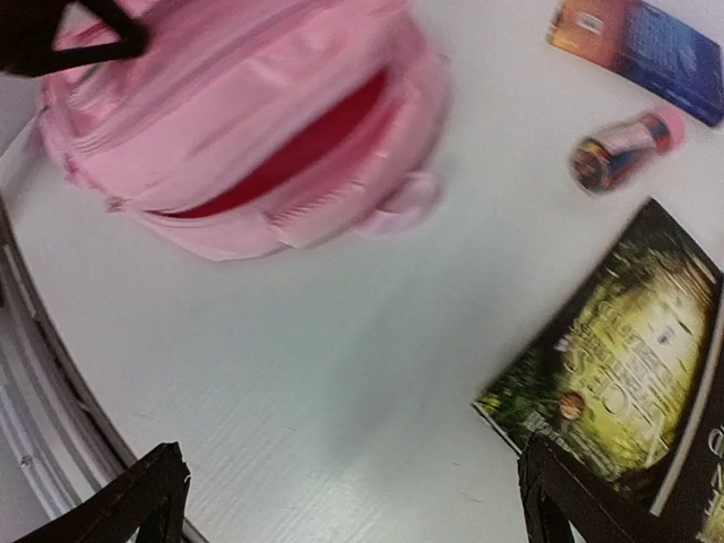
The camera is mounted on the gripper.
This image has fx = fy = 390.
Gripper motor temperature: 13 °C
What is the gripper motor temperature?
The gripper motor temperature is 13 °C.
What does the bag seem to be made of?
It seems to be made of fabric.
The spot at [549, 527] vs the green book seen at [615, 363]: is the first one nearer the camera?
yep
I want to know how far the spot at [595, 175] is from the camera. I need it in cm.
approx. 24.5 centimetres
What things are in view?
A pink bag, a green book, part of another dark item beside it, a small bottle-like cylinder, and a flat blue-and-orange item are on a white surface.
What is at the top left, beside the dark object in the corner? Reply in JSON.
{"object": "pink bag"}
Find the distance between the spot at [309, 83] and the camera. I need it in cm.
approx. 19.1 centimetres
